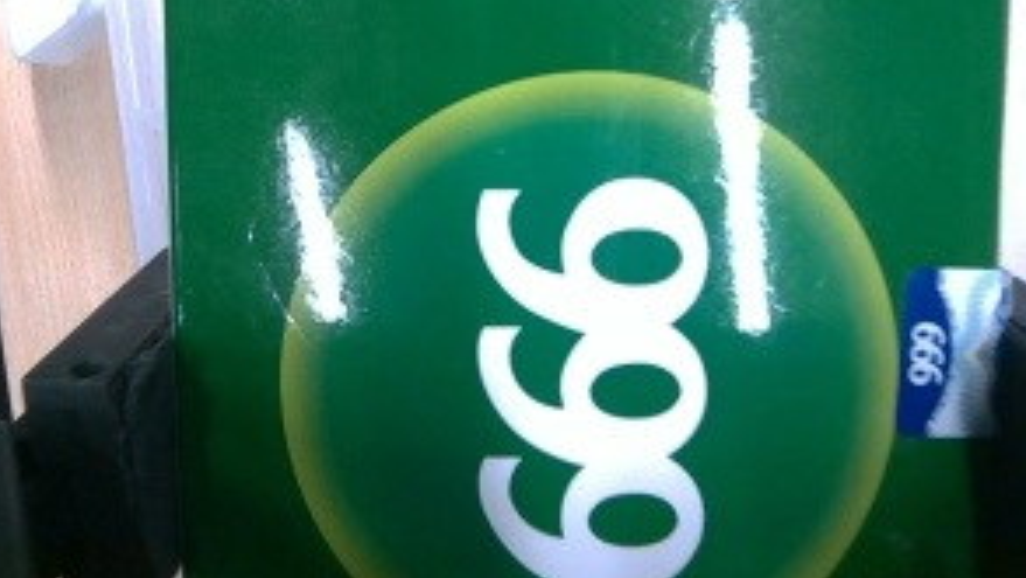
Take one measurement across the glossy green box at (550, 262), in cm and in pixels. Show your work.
True size ≈ 7.7 cm
Opposite edges: (176, 262), (992, 262)
Size in the image = 992 - 176 = 816 px
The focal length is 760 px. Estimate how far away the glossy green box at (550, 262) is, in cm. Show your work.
Distance from the camera = focal length * true size / size in the image = 760 * 7.7 / 816 = 7.2 cm
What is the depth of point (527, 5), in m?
0.067
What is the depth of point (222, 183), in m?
0.070
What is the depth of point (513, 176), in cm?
6.9
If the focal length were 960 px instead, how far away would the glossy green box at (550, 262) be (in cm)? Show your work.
Distance from the camera = focal length * true size / size in the image = 960 * 7.7 / 816 = 9.1 cm
